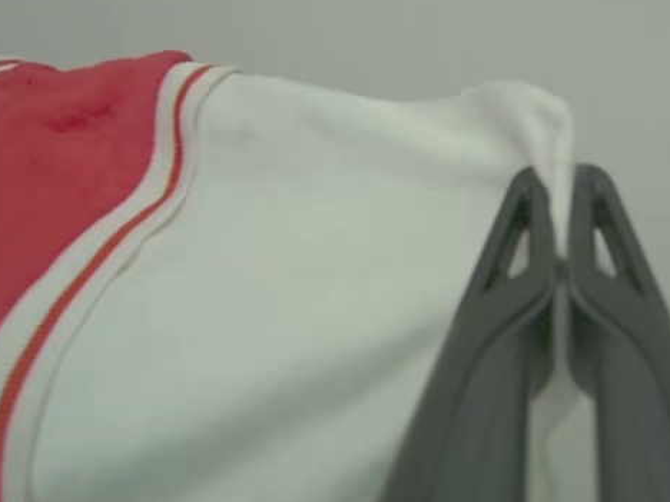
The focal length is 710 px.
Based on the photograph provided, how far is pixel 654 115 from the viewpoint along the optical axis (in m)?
0.352

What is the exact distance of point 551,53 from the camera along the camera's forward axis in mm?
342

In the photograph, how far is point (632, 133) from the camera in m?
0.355

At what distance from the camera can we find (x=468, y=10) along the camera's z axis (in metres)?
0.333

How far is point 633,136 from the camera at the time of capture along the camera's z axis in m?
0.355

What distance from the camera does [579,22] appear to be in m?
0.339
